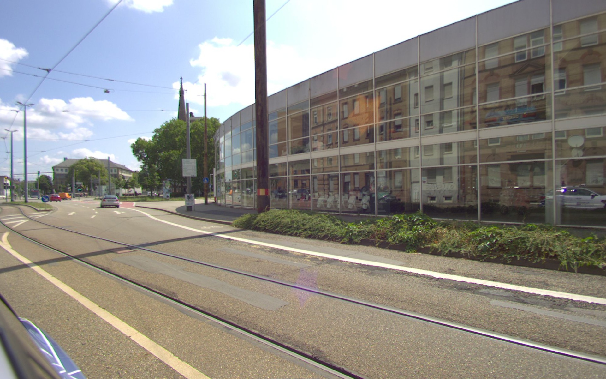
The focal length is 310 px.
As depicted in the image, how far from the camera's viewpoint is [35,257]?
7.18 m

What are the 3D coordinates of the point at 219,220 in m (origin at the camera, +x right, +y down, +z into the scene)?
(-3.96, 1.54, 15.74)

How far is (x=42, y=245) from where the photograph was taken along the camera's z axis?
8.81 metres

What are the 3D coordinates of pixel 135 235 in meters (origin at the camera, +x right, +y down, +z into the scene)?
(-5.54, 1.56, 10.74)

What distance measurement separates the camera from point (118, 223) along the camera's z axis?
15.8 meters

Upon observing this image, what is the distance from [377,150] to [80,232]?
39.6 ft

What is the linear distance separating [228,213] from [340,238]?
44.0 feet

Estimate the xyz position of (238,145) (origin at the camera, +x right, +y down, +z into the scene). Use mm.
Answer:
(-4810, -3373, 25260)

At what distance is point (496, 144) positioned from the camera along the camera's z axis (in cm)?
1140

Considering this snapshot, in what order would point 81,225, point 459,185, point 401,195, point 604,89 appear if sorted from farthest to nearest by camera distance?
point 459,185 → point 401,195 → point 81,225 → point 604,89

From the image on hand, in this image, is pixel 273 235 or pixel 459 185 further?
pixel 459 185

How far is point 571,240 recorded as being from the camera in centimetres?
579

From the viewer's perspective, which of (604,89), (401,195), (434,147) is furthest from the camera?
(401,195)

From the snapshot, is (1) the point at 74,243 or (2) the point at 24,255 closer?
(2) the point at 24,255

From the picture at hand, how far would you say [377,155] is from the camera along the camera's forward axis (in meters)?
13.9

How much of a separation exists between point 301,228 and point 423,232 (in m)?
3.97

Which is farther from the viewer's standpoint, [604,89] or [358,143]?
[358,143]

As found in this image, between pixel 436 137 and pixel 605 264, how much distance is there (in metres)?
7.27

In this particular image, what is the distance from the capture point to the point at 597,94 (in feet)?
28.7

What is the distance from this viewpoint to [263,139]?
85.6 ft

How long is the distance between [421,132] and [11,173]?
78.3 metres

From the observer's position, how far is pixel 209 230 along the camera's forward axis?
12.2 m

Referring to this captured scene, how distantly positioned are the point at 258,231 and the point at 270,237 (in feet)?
6.44
